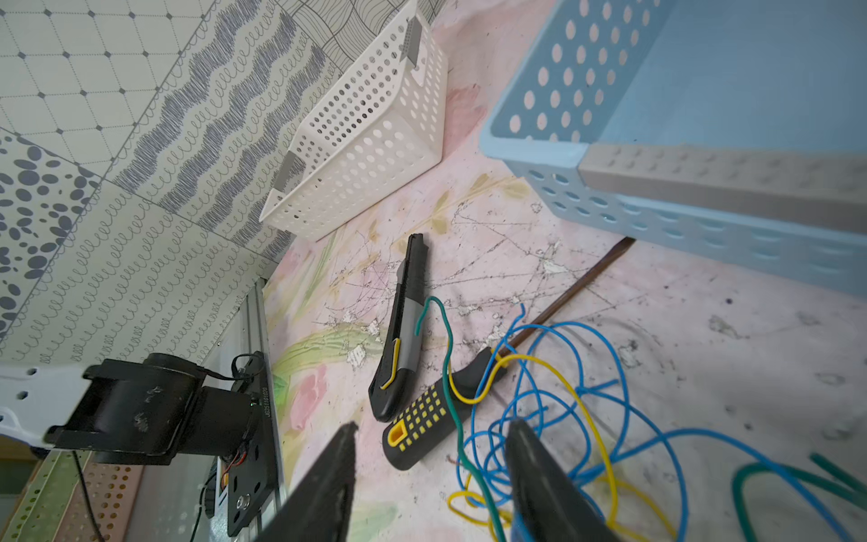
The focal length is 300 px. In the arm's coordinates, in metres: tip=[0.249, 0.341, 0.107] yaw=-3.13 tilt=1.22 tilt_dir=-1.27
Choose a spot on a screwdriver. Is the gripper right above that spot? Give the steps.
Screwdriver: pixel (423, 418)
Going straight down, the gripper lands at: (545, 468)
Error right in the picture ≈ -0.060 m
Error up in the picture ≈ 0.025 m
Picture right, in the arm's axes = (cos(yaw), sin(yaw)) = (cos(-3.13), sin(-3.13)) = (-1.000, -0.012)
Picture up, in the arm's axes = (-sin(yaw), cos(yaw)) = (0.012, -1.000)
Move = error right * picture right + error up * picture up = -0.060 * (-1.000, -0.012) + 0.025 * (0.012, -1.000) = (0.060, -0.024) m
Goal = tip + move = (0.249, 0.341) + (0.060, -0.024) = (0.309, 0.317) m
Distance to move = sqrt(0.060^2 + (-0.024)^2) = 0.065 m
Lined up (within 0.02 m)? 0.065 >= 0.02, so no
